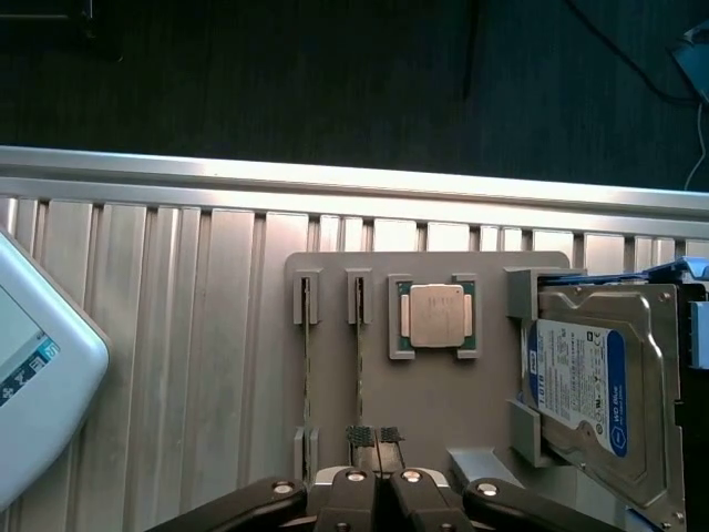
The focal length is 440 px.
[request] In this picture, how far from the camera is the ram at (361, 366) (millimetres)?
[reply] 308
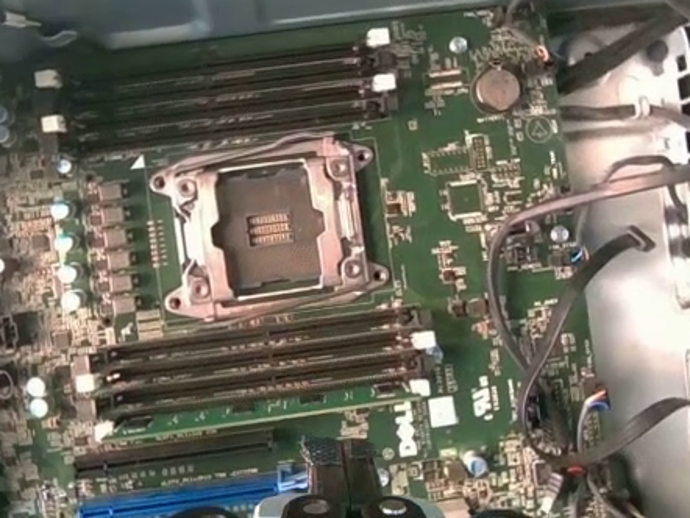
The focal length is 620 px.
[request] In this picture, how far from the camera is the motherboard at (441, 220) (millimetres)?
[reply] 293
